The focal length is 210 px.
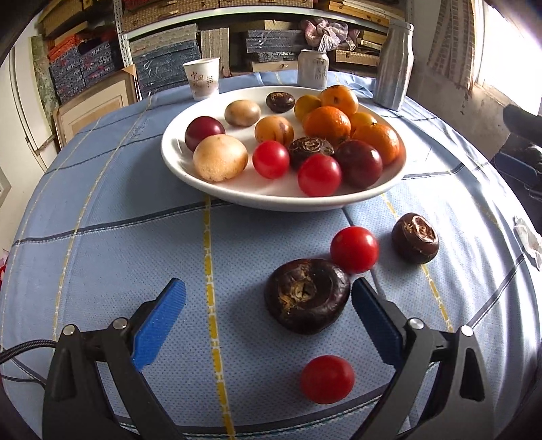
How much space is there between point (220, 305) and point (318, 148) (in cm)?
14.0

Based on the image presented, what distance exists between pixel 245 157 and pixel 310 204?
76mm

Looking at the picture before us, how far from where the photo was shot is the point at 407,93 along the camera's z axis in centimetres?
113.2

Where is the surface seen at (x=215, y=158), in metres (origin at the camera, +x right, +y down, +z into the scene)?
(-0.040, -0.049, 0.150)

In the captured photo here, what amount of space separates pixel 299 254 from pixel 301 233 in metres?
0.02

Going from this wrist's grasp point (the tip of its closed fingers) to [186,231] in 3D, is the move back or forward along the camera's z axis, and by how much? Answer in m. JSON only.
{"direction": "forward", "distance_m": 0.020}

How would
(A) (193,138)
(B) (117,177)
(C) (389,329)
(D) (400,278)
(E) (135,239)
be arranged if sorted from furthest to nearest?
1. (B) (117,177)
2. (A) (193,138)
3. (E) (135,239)
4. (D) (400,278)
5. (C) (389,329)

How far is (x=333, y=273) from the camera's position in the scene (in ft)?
0.34

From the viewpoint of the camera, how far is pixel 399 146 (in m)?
0.17

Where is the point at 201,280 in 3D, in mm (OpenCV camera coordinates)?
(-43, 37, 127)

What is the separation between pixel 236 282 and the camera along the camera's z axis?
12.6 centimetres

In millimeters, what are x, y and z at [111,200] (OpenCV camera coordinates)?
(-166, -24, 175)

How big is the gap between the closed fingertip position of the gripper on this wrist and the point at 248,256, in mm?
19

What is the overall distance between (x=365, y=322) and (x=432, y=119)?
47.6 cm

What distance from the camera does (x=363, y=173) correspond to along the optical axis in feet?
0.46

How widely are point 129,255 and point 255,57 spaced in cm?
125.5

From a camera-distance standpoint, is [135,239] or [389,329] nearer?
[389,329]

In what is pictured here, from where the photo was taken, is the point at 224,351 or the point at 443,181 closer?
the point at 224,351

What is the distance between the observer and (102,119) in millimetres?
354

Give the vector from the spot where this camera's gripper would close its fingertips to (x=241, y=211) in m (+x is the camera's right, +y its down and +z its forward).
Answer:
(-0.020, -0.044, 0.031)

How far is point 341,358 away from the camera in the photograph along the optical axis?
0.08 metres

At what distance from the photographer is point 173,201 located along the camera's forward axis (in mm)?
170

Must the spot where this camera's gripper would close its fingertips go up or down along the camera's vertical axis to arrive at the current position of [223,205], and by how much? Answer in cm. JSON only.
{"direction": "up", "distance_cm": 4.9}

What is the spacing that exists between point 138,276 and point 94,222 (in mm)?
96

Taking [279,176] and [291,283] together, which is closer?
[291,283]

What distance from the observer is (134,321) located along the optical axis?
6.7 cm

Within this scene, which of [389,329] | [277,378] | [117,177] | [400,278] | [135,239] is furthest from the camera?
[117,177]
